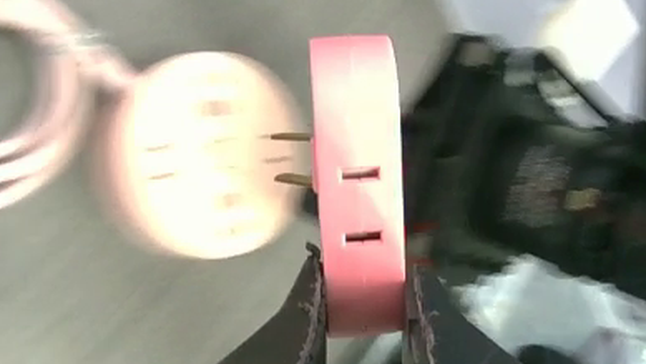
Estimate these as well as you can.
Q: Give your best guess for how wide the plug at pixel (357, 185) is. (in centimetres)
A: Roughly 1.7 cm
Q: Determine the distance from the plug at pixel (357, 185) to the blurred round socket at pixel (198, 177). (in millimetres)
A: Roughly 203 mm
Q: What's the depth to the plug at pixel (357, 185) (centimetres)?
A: Roughly 12.6 cm
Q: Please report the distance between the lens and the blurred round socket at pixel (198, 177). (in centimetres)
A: Roughly 31.0 cm
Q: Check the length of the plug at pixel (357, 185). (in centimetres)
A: Roughly 6.0 cm
